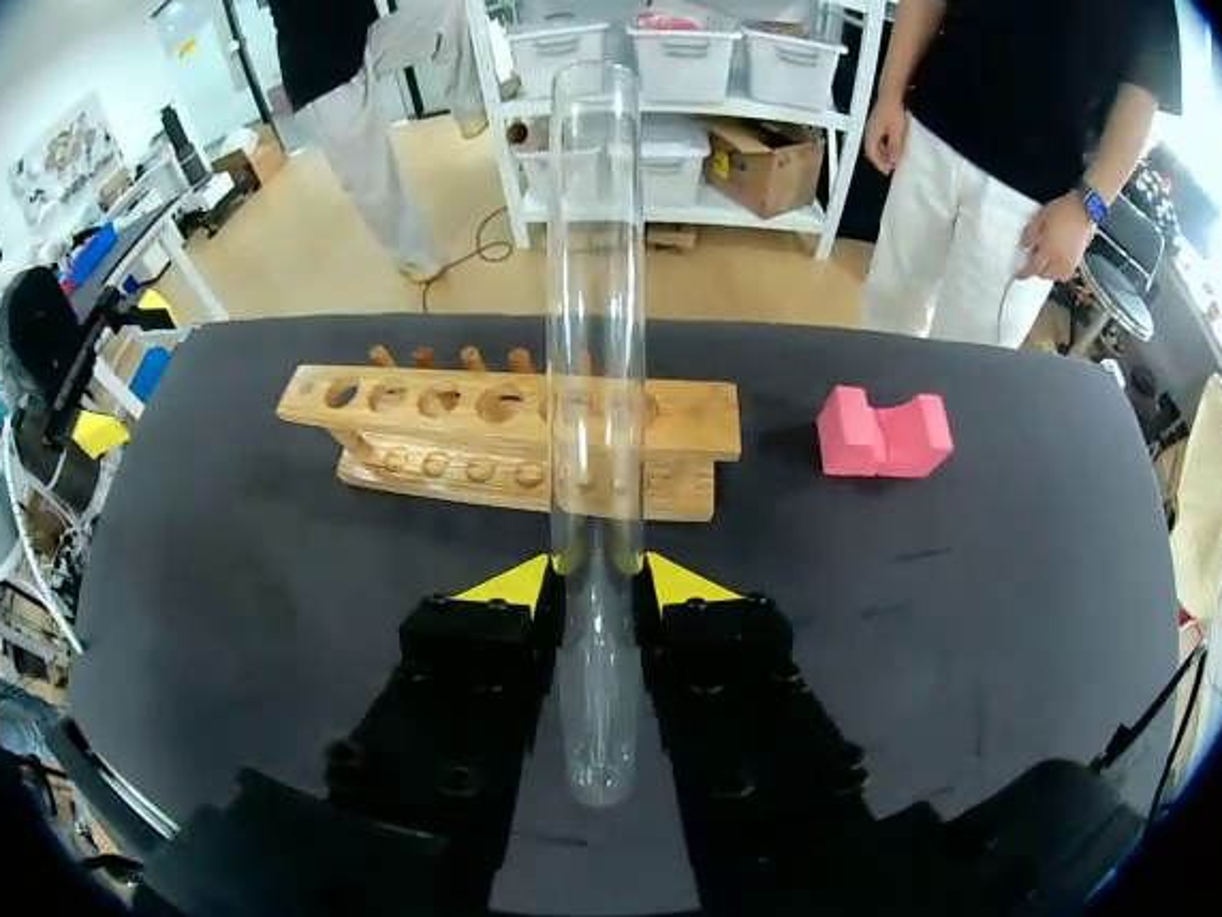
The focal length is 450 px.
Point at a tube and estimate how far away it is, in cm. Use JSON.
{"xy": [599, 409], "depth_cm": 10.1}
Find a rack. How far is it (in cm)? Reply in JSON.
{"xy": [844, 127], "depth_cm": 108.4}
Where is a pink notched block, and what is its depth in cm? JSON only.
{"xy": [864, 441], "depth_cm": 23.0}
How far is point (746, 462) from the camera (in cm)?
26.6
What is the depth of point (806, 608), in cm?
21.2
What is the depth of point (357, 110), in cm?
95.5
